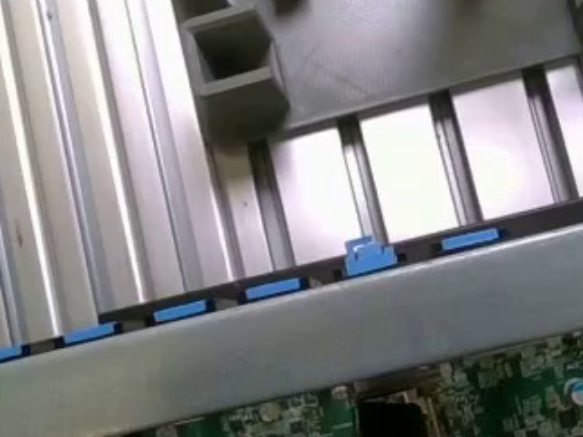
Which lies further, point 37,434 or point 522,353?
point 522,353

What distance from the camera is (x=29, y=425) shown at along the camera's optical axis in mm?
125

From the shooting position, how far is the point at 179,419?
0.400 ft

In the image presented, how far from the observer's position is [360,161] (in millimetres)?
295

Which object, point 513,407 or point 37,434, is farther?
point 513,407

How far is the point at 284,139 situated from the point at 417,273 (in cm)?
19.0

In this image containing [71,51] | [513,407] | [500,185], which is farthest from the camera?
[71,51]

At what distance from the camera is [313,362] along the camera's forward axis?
0.389ft

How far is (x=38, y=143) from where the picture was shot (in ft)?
1.043

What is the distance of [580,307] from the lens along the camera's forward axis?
11.3 cm

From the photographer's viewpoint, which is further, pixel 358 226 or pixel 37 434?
pixel 358 226

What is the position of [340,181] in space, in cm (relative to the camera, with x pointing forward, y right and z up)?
(29.6, 2.0, 1.5)

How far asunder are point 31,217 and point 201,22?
118mm

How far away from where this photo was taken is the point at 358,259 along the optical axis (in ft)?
0.501

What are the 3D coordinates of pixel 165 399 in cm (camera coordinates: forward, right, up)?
(12.2, -2.1, -3.1)

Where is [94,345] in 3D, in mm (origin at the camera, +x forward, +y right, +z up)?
(125, -34, -22)

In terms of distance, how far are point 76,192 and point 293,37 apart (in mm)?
114

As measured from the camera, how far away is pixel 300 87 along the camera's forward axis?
11.74 inches

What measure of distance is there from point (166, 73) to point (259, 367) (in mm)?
217

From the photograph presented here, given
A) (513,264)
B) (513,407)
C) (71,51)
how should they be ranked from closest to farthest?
(513,264) < (513,407) < (71,51)

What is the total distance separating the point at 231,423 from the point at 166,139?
0.122 meters

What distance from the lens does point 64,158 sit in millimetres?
315

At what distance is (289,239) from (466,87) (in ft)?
0.316
